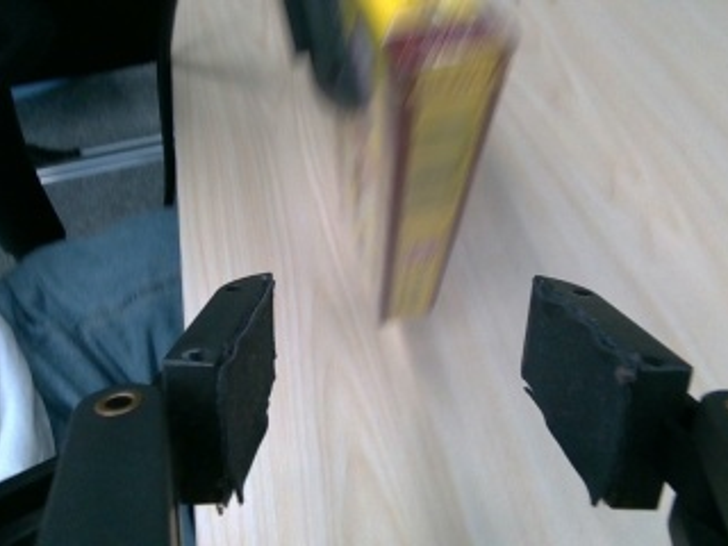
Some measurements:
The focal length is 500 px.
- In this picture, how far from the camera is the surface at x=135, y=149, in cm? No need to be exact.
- 117 centimetres.
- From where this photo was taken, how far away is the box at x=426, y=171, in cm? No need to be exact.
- 13 centimetres.
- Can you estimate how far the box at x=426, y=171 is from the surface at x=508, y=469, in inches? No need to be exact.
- 5 inches.
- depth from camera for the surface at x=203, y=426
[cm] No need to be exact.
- 7 centimetres.
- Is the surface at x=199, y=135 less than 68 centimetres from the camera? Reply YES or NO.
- YES.
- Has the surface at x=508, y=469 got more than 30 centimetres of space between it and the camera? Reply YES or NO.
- NO.
